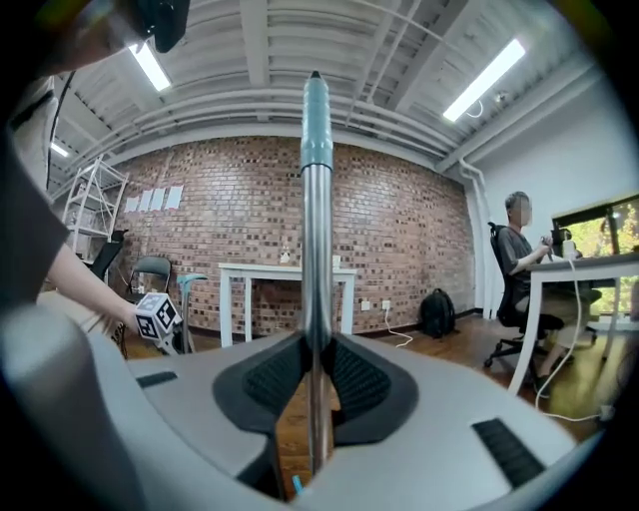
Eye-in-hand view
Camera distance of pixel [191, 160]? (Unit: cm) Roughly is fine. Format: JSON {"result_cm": 141}
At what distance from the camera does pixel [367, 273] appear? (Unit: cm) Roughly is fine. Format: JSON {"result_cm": 155}
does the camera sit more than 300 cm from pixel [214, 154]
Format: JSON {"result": false}
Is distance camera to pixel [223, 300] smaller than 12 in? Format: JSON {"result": false}
